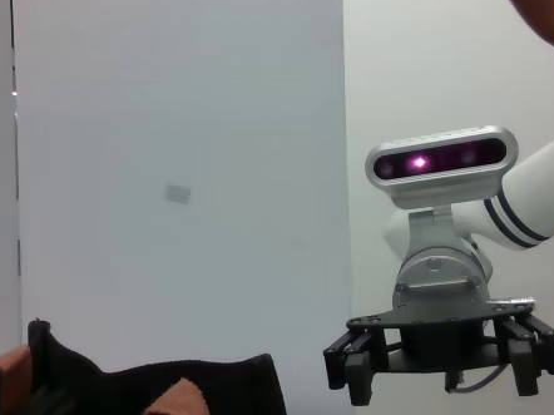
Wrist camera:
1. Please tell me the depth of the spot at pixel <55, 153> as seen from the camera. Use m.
About 0.791 metres from the camera.
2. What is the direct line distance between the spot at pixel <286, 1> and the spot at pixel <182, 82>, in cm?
Around 13.2 centimetres, point to point.
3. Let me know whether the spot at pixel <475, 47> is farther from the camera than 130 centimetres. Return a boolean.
true
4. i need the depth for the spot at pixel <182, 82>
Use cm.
It's roughly 78.2 centimetres from the lens.
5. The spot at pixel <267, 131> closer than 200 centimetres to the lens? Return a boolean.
true
